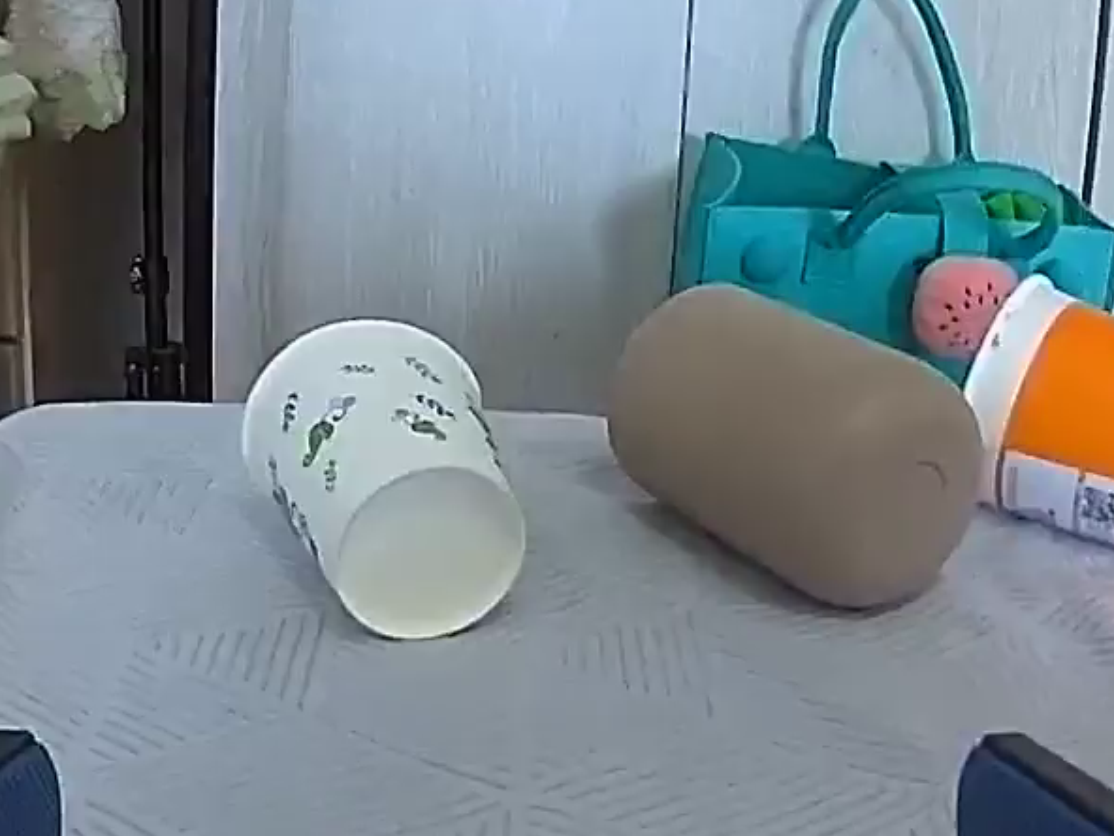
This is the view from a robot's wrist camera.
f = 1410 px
Prompt: A scanner reads this picture one horizontal line at a time, beginning with the top line. Which of the matte taupe tumbler at (793, 447) or the teal felt tote at (855, 236) does it reach first?
Response: The teal felt tote

Prompt: Which way should the teal felt tote at (855, 236) be pushed to move it toward the middle of the photo, left or right?
Response: Left

Prompt: Should I advise someone starting from the teal felt tote at (855, 236) to search to the left in the image for the paper cup at (388, 481)?
Response: Yes

Prompt: If the paper cup at (388, 481) were exchanged with the matte taupe tumbler at (793, 447), would the paper cup at (388, 481) have to travel rightward in the camera's view?
Response: Yes

Prompt: If the matte taupe tumbler at (793, 447) is ranked as less distant from the camera than the teal felt tote at (855, 236), is that ranking wrong or correct?
Response: Correct

Prompt: Pulled directly away from the camera, would the paper cup at (388, 481) lead the way ahead of the teal felt tote at (855, 236)?
Response: No

